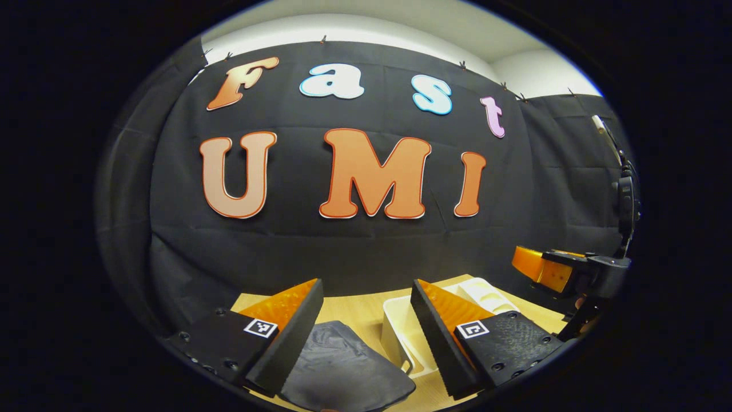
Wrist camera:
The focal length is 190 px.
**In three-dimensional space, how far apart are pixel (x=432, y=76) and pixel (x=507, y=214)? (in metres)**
The distance is about 0.892 metres.

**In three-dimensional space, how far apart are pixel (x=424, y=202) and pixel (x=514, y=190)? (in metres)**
The distance is about 0.651 metres.

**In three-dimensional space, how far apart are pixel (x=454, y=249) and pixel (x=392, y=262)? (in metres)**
The distance is about 0.319 metres.

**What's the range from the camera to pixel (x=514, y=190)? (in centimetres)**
Looks like 78.5 centimetres.

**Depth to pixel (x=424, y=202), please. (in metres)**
That's 0.654 metres.

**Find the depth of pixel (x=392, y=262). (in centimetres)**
Pixel (x=392, y=262) sits about 70.4 centimetres away.

